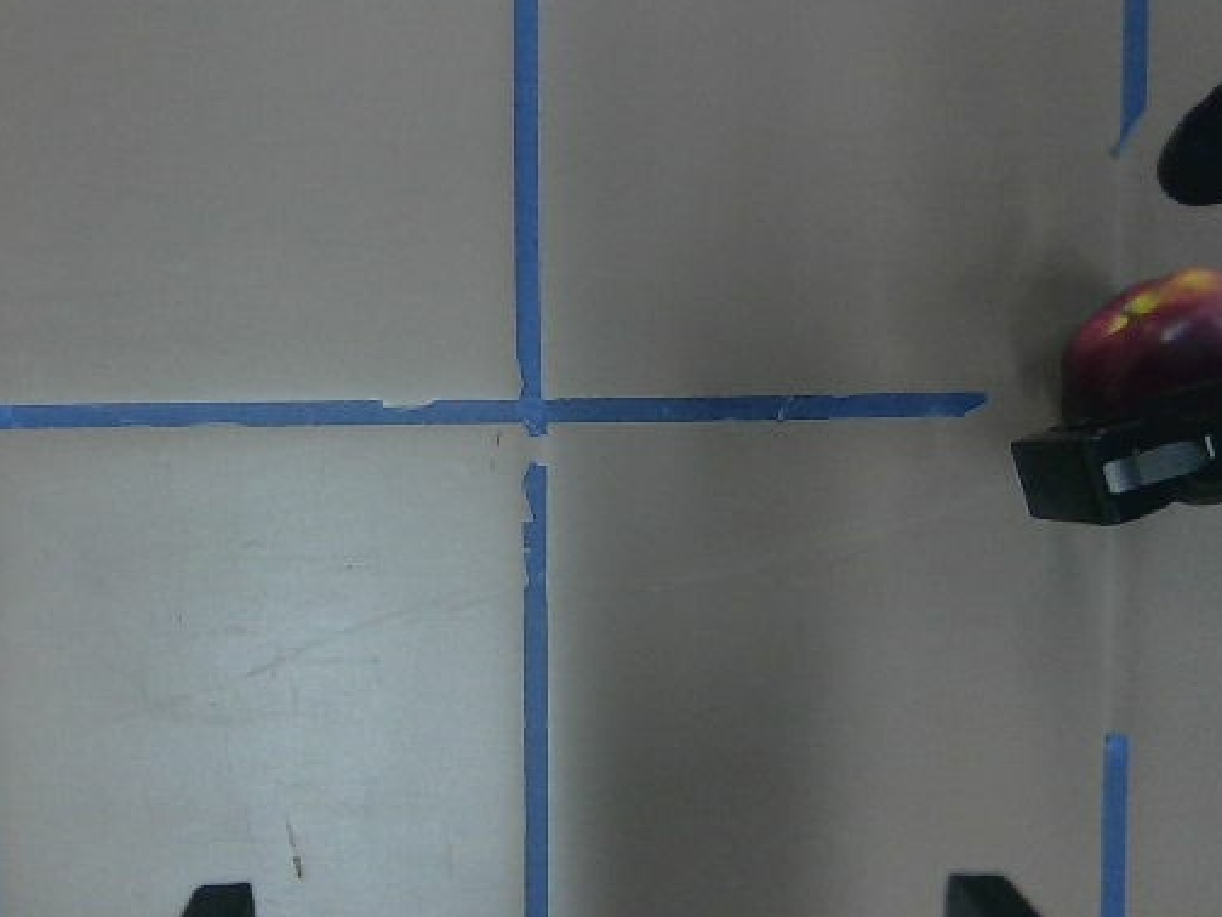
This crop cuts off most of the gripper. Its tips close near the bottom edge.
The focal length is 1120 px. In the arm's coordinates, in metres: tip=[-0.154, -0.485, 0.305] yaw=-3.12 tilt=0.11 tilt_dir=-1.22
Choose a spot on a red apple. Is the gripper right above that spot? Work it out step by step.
Red apple: at (1181, 331)
Where the gripper would land: (569, 628)
Error right in the image ≈ 0.214 m
Error up in the image ≈ 0.109 m
Image right, in the arm's axes = (cos(yaw), sin(yaw)) = (cos(-3.12), sin(-3.12)) = (-1.000, -0.022)
Image up, in the arm's axes = (-sin(yaw), cos(yaw)) = (0.022, -1.000)
Move = error right × image right + error up × image up = 0.214 × (-1.000, -0.022) + 0.109 × (0.022, -1.000) = (-0.212, -0.114) m
New position = tip + move = (-0.154, -0.485) + (-0.212, -0.114) = (-0.366, -0.599) m
Distance to move = √((-0.212)² + (-0.114)²) = 0.241 m
Lined up (within 0.02 m)? 0.241 ≥ 0.02, so no
